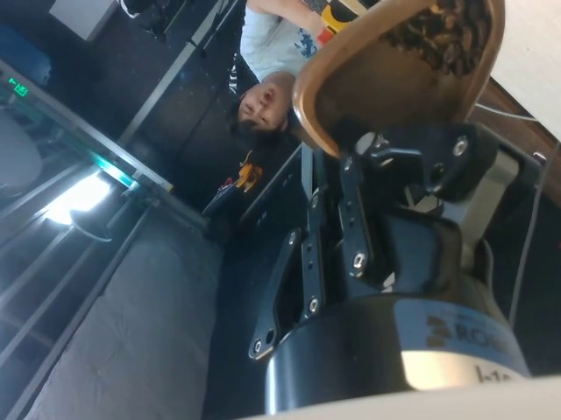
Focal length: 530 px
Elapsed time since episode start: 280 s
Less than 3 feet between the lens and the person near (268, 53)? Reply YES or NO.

NO

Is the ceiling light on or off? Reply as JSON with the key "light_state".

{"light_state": "on"}

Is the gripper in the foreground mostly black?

Yes, the gripper is mostly black.

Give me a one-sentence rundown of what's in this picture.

A tilted wrist-camera view shows a black robotic gripper by a brown container with dark pieces in it, with a person in a light top behind and a lit lamp at the left.

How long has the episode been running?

280 s

